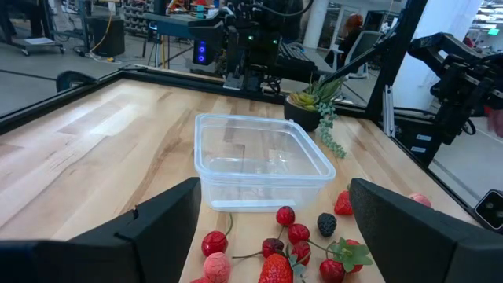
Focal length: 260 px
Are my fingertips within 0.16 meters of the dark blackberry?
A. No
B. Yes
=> A. No
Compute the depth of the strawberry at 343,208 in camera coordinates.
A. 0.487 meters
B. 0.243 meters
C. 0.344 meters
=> C. 0.344 meters
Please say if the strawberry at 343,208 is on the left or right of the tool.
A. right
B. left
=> A. right
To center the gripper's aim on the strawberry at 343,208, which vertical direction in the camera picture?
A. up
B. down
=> B. down
